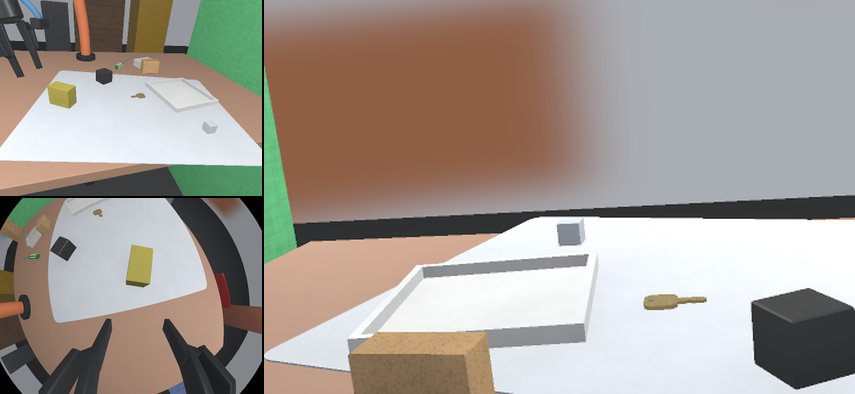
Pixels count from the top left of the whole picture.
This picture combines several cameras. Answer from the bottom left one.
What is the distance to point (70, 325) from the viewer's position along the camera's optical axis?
18.1 cm

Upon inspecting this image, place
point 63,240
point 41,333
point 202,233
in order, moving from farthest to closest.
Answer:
point 202,233, point 41,333, point 63,240

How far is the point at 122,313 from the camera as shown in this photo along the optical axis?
0.615 feet

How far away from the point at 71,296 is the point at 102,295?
0.251ft

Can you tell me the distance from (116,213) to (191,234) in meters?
0.242

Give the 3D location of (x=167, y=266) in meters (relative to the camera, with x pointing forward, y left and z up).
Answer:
(0.192, -0.085, 0.070)

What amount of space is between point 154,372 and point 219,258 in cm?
242.2

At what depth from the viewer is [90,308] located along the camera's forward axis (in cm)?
18.2

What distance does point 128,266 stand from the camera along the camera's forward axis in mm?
133

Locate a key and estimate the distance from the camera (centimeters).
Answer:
(98, 212), 18.0 centimeters

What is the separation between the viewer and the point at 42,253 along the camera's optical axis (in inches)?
6.84

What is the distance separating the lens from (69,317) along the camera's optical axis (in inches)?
7.06

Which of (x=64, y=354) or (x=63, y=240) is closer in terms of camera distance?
(x=63, y=240)

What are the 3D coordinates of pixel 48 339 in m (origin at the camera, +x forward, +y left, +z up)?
(0.174, 0.257, -0.136)

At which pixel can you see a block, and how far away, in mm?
(139, 266), 134 mm

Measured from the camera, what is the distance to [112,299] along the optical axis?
0.185 m

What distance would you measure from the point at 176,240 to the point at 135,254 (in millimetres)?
159

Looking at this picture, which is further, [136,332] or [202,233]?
[202,233]

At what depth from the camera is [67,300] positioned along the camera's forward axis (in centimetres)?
17.9

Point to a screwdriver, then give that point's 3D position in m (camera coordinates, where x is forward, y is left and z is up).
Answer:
(36, 257), at (0.158, 0.303, 0.125)
